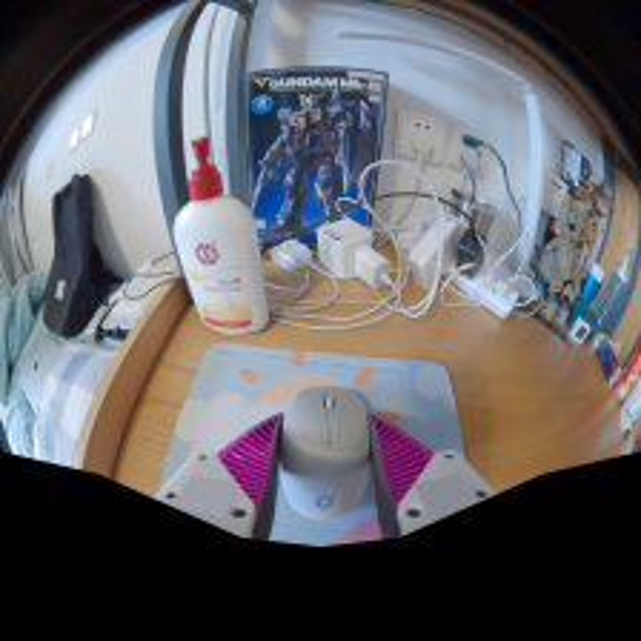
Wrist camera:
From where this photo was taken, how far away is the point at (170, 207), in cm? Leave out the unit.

20.4

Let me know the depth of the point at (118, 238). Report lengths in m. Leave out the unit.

0.497

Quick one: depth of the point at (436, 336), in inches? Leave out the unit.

10.9

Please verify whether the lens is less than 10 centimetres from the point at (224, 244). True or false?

False

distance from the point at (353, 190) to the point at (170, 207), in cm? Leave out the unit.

24.4

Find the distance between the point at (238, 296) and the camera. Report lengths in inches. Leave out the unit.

9.1

